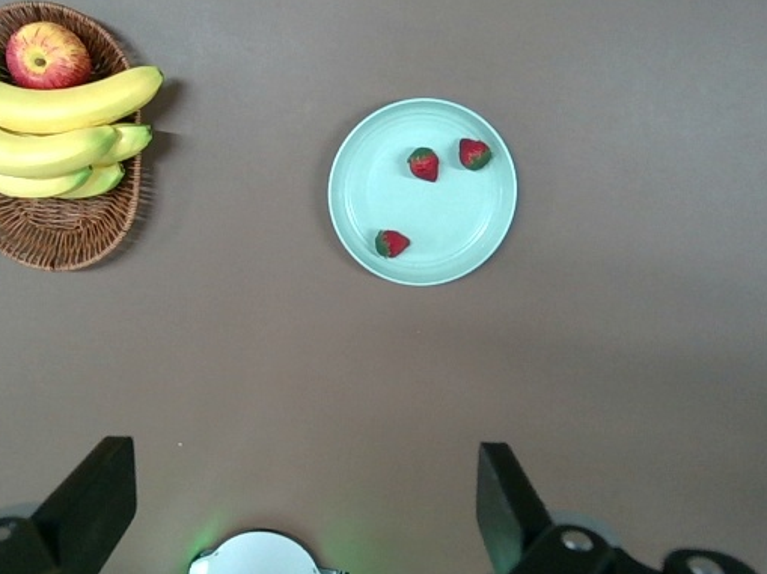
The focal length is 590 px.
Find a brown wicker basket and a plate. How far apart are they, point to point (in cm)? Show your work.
Brown wicker basket: at (48, 234), depth ≈ 65.8 cm
Plate: at (457, 217), depth ≈ 64.1 cm
Difference in the image plane ≈ 45.8 cm
Depth difference = 65.8 - 64.1 = 1.7 cm
Straight-line distance = √(difference in the image plane² + depth difference²) = √(45.8² + 1.7²) = 45.8 cm
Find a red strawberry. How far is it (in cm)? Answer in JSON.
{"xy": [391, 241], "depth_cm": 63.6}
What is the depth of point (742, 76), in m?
0.604
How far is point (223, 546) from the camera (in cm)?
73.3
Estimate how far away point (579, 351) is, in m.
0.670
